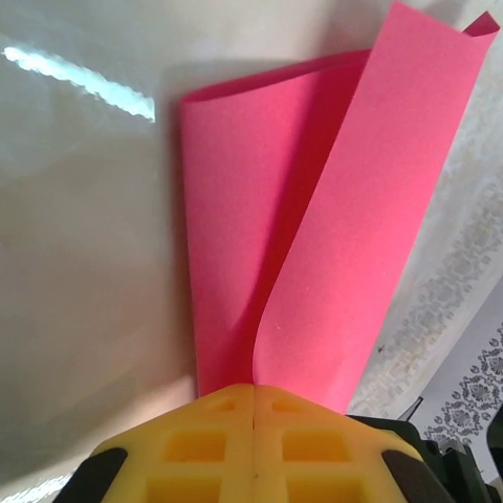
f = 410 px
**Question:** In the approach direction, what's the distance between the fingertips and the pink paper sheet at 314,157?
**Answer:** Close to 1 cm.

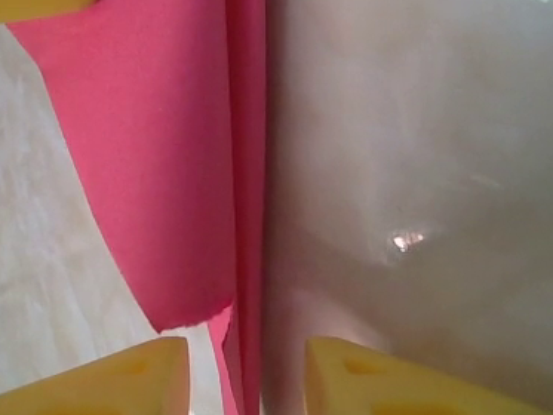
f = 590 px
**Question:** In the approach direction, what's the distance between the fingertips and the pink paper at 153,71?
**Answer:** Close to 3 cm.

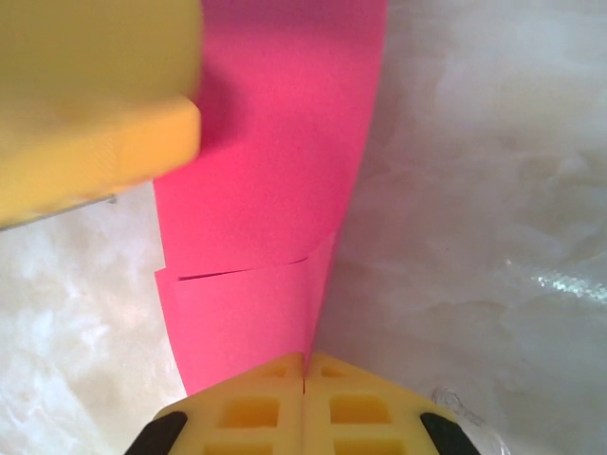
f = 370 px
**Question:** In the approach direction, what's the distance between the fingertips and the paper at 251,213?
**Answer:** Close to 4 cm.

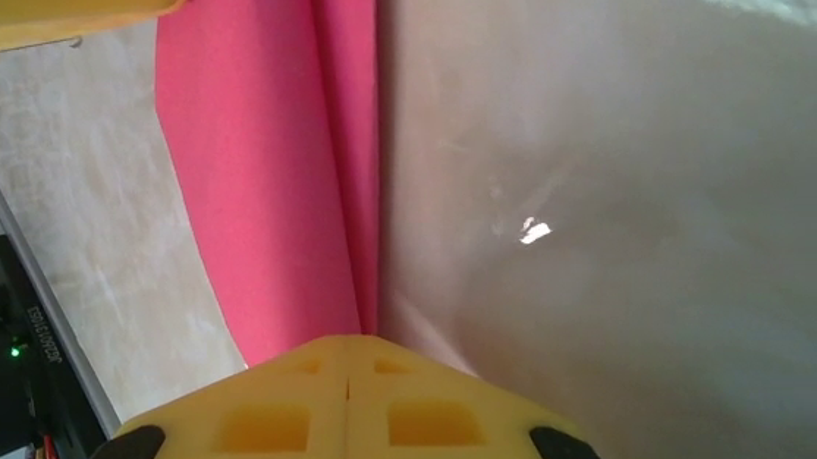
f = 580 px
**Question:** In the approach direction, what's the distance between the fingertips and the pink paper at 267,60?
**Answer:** Close to 3 cm.

